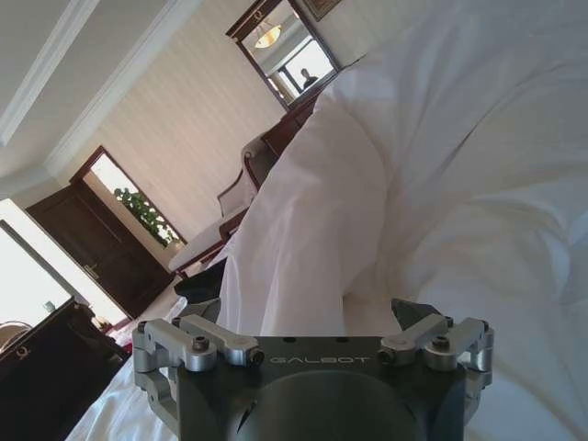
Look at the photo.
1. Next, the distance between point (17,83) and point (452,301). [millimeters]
about 4147 millimeters
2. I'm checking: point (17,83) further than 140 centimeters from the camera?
yes
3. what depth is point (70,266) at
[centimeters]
about 480.1 centimeters
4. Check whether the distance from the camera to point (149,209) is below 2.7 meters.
no
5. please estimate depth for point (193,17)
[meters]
about 3.644 meters
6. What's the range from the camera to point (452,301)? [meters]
about 0.270 meters
